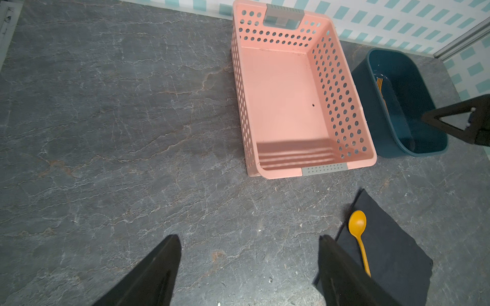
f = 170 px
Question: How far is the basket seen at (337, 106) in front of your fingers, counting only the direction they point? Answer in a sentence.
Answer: The forward distance from the fingertips along the tool axis to the basket seen at (337, 106) is 11.1 inches.

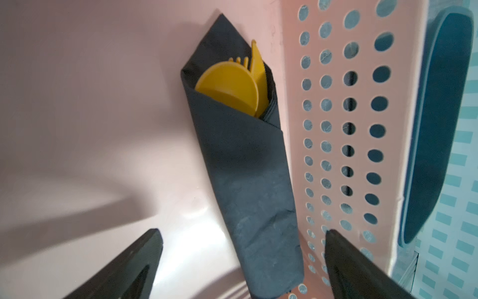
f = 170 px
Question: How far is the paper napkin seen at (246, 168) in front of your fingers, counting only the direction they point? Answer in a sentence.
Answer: The forward distance from the fingertips along the tool axis to the paper napkin seen at (246, 168) is 1.2 inches.

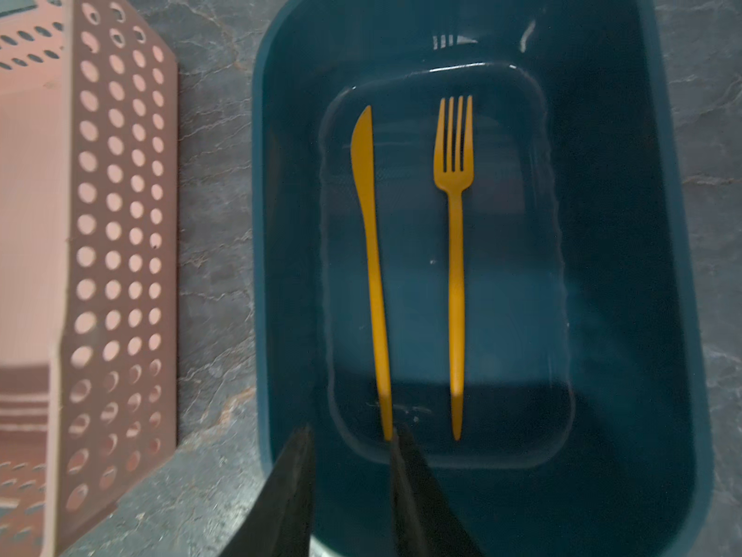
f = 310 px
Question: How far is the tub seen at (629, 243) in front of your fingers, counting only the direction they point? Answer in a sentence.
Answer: The forward distance from the fingertips along the tool axis to the tub is 2.3 inches.

